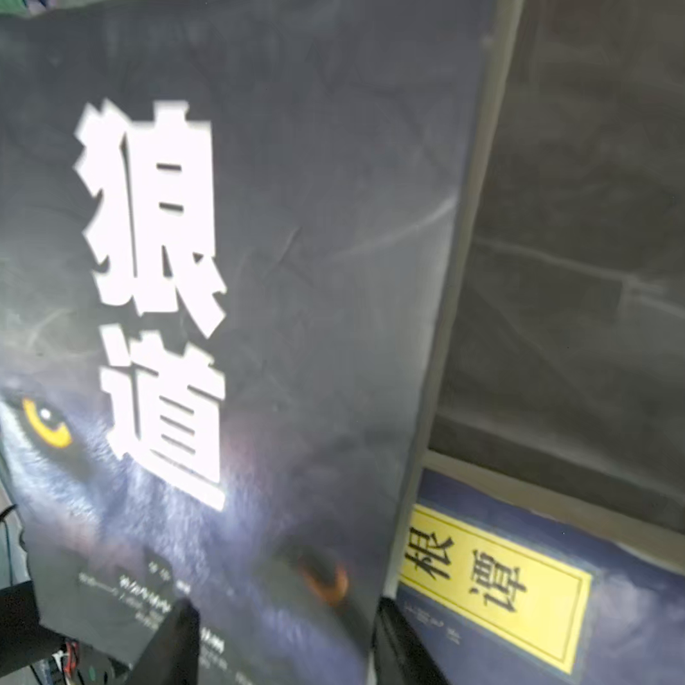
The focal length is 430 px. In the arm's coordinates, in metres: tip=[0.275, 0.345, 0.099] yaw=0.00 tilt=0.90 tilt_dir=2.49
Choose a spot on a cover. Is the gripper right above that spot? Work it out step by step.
Cover: pixel (210, 199)
Where the gripper would land: (274, 619)
Error right in the picture ≈ -0.007 m
Error up in the picture ≈ 0.085 m
Picture right, in the arm's axes = (cos(yaw), sin(yaw)) = (cos(0.00), sin(0.00)) = (1.000, 0.000)
Picture up, in the arm's axes = (-sin(yaw), cos(yaw)) = (0.000, 1.000)
Move = error right · picture right + error up · picture up = -0.007 · (1.000, 0.000) + 0.085 · (0.000, 1.000) = (-0.007, 0.085) m
Target = tip + move = (0.275, 0.345) + (-0.007, 0.085) = (0.268, 0.430) m
Length of the move = √((-0.007)² + 0.085²) = 0.085 m
Lined up (within 0.02 m)? 0.085 ≥ 0.02, so no
